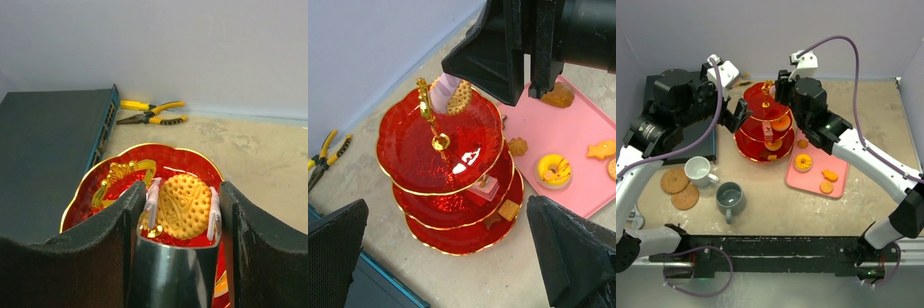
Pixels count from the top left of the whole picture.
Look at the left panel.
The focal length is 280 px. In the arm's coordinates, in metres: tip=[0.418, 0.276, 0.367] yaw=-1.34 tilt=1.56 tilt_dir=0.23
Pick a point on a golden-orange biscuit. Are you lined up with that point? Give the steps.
Golden-orange biscuit: at (185, 206)
Spot straight below the gripper: (222, 306)
Offset right in the image ≈ 0.004 m
Offset up in the image ≈ -0.022 m (measured in the arm's xy plane; from this camera angle, the point appears above the landing spot)
Image right, in the arm's axes = (cos(yaw), sin(yaw)) = (cos(-1.34), sin(-1.34)) = (0.229, -0.973)
Image up, in the arm's axes = (-sin(yaw), cos(yaw)) = (0.973, 0.229)
Move = offset right * image right + offset up * image up = 0.004 * (0.229, -0.973) + (-0.022) * (0.973, 0.229) = (-0.020, -0.009) m
Target = tip + move = (0.418, 0.276) + (-0.020, -0.009) = (0.398, 0.267) m
Length of the move = sqrt((-0.020)^2 + (-0.009)^2) = 0.022 m
Lined up (within 0.02 m)? 0.022 >= 0.02, so no
